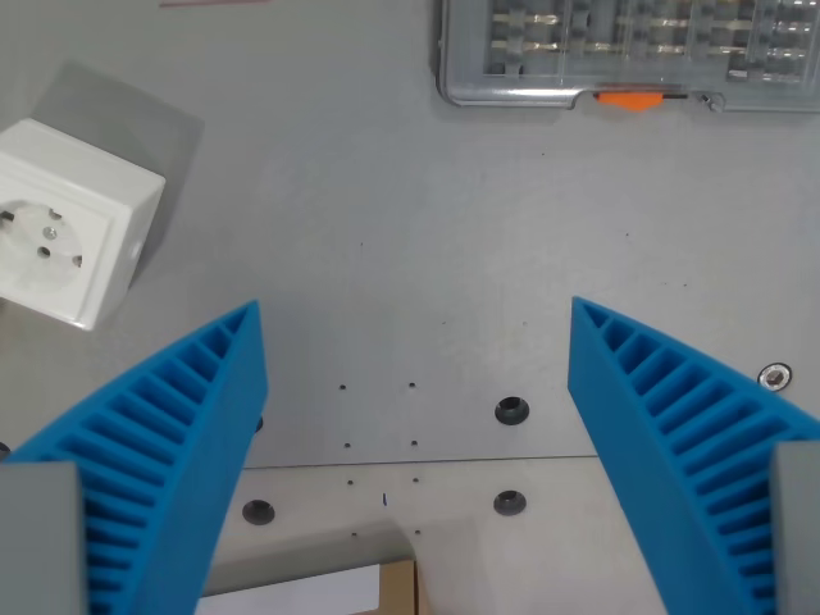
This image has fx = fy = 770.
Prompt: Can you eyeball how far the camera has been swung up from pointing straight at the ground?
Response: About 25 degrees

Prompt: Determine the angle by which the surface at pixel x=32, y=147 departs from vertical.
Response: About 1 degree

